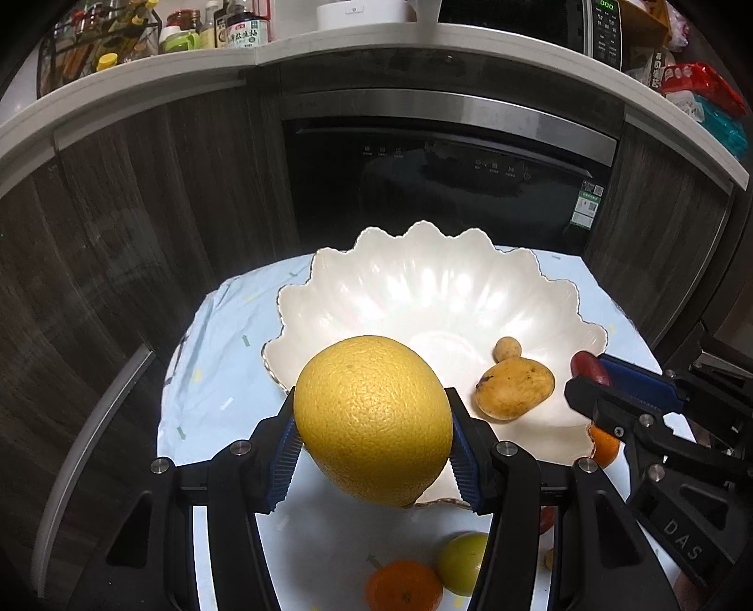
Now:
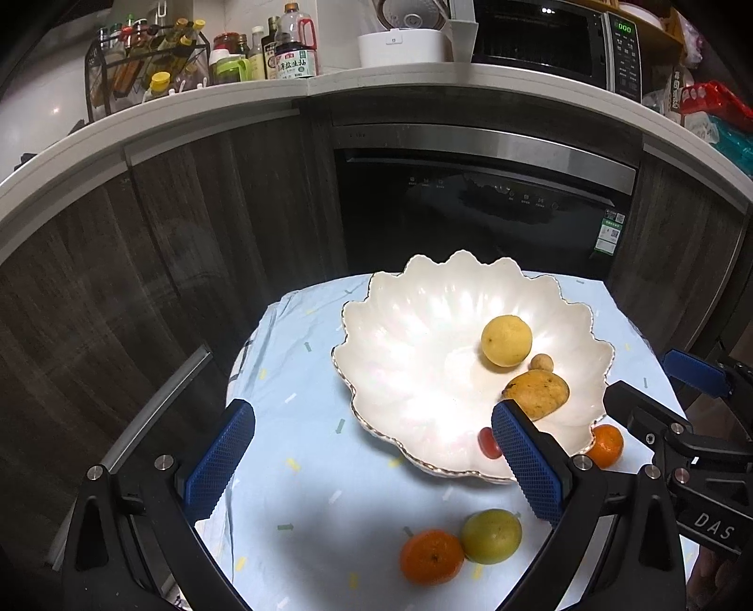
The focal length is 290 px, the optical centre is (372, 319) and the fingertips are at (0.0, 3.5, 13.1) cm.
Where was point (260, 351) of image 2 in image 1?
[194, 348]
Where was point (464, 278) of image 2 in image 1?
[426, 252]
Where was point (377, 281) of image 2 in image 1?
[321, 259]
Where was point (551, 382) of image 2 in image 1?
[534, 372]
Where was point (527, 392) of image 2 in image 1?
[507, 386]
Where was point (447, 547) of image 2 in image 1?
[419, 584]
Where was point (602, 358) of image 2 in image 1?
[595, 342]
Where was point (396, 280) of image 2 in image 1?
[345, 258]
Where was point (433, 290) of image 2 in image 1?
[389, 267]
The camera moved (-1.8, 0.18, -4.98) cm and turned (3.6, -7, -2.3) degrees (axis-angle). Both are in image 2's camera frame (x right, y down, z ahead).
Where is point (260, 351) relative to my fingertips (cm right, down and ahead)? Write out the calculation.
In image 1: (194, 348)
Lens distortion: too large to triangulate
Depth: about 32.5 cm
Right of the camera: about -13.4 cm
Down from the camera: about 3.8 cm
Offset = (right, down, depth) - fingertips = (-13.4, 3.8, 32.5) - (0.0, 3.5, 13.1) = (-13.4, 0.3, 19.4) cm
Between the fingers? no
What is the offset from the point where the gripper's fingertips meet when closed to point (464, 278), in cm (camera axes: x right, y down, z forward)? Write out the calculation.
In image 1: (426, 252)
Lens distortion: small
Corrected for the turn = (426, 252) rotated by (-3.6, 7, 2.3) degrees = (465, 272)
Parallax in y = 272 - 278 = -6 px, too small to triangulate
Depth: about 35.3 cm
Right of the camera: about 11.7 cm
Down from the camera: about -5.3 cm
Offset = (right, down, depth) - fingertips = (11.7, -5.3, 35.3) - (0.0, 3.5, 13.1) = (11.7, -8.8, 22.2) cm
Between the fingers? no
